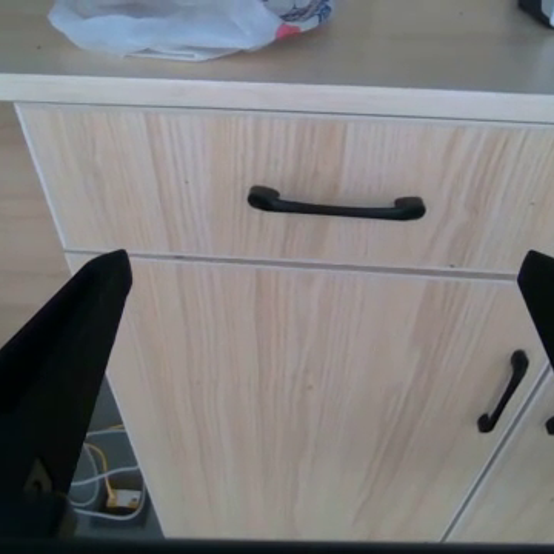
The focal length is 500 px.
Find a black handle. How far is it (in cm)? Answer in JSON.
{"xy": [407, 210], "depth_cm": 36.1}
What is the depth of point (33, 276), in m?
1.073
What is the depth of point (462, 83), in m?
0.322
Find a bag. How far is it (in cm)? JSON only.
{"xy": [177, 30], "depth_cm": 32.3}
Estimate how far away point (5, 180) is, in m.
0.904
